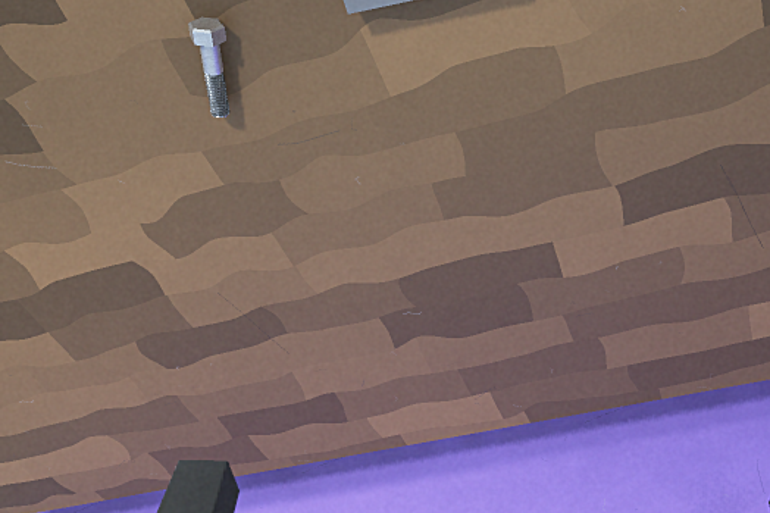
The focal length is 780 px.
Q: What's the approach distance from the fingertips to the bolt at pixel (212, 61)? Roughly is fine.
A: 298 mm
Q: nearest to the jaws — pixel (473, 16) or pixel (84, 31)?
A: Pixel (473, 16)
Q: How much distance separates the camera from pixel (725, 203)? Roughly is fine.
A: 453 mm
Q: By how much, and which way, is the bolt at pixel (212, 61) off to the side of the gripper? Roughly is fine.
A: Left: 140 mm
